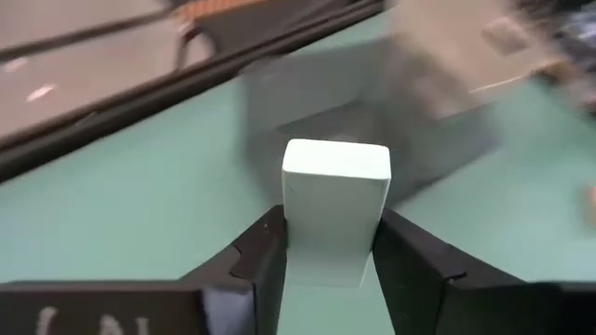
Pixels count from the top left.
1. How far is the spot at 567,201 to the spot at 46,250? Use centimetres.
50.8 cm.
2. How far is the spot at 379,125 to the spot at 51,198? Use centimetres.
29.5 cm.
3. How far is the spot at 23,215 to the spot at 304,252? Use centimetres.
20.3 cm.
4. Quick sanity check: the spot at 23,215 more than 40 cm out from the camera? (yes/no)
No.
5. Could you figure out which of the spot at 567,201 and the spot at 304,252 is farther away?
The spot at 567,201.
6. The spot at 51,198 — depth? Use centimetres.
20.4 cm.
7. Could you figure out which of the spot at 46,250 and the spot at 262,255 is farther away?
The spot at 46,250.
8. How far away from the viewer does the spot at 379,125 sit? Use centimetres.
33.2 cm.
